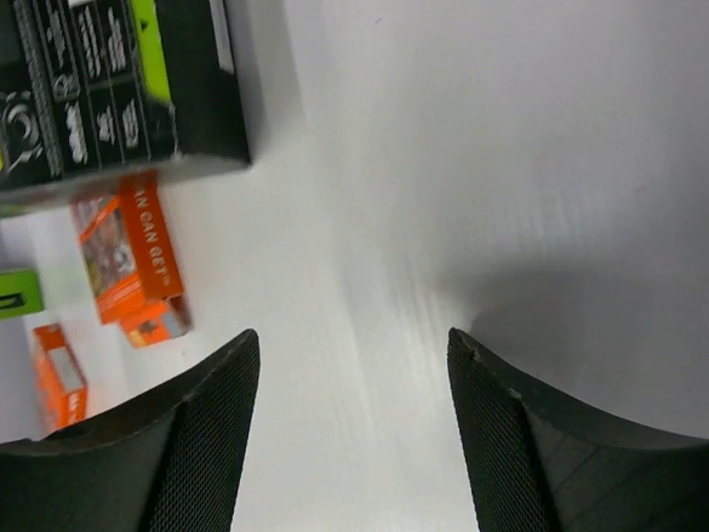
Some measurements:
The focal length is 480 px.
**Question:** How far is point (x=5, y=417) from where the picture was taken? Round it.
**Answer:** About 28 in

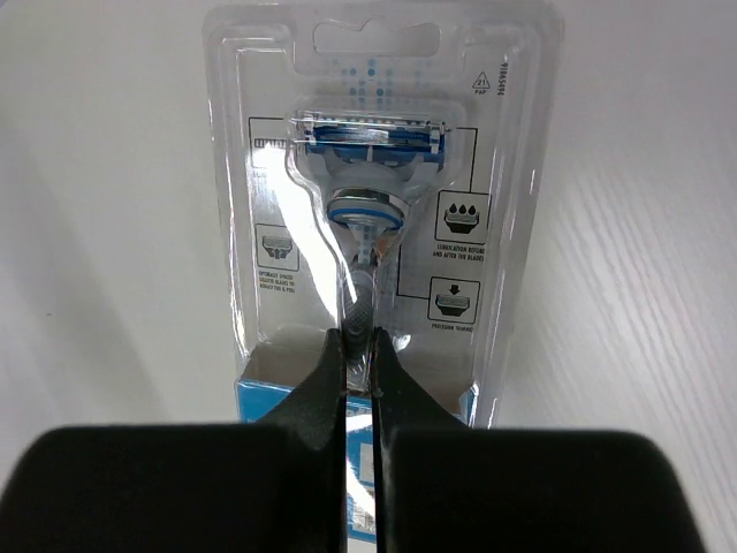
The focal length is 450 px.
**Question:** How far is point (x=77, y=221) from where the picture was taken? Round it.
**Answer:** About 13 in

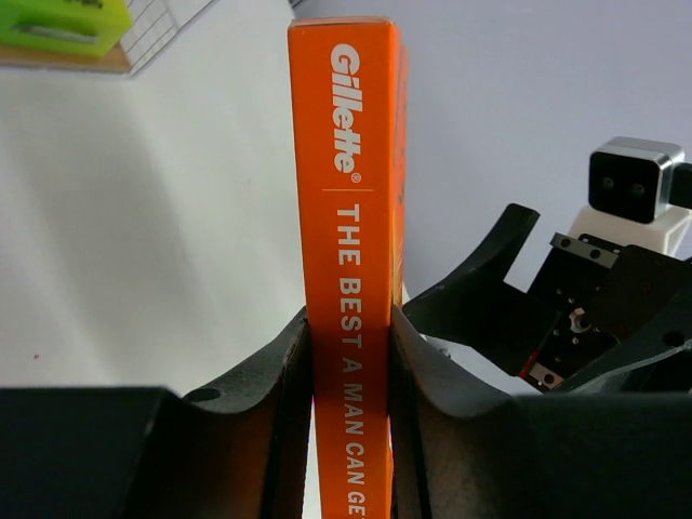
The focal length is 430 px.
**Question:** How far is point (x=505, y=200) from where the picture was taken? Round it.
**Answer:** About 29 in

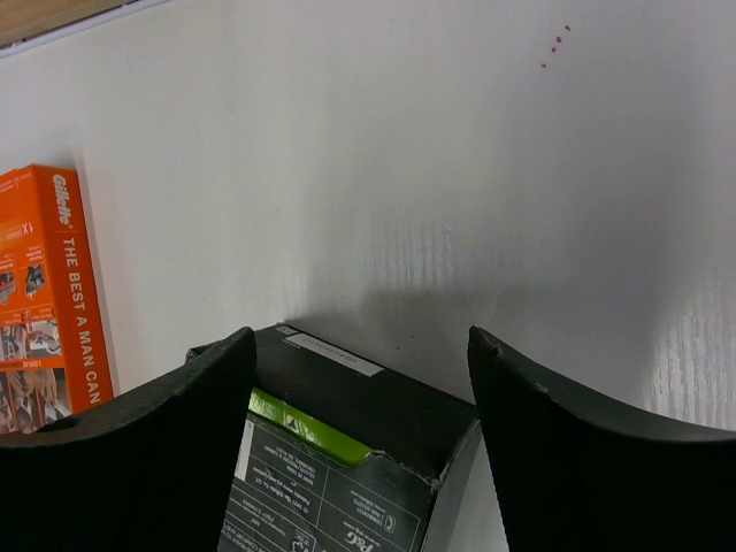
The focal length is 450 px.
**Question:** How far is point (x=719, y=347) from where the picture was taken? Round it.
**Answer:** About 5 in

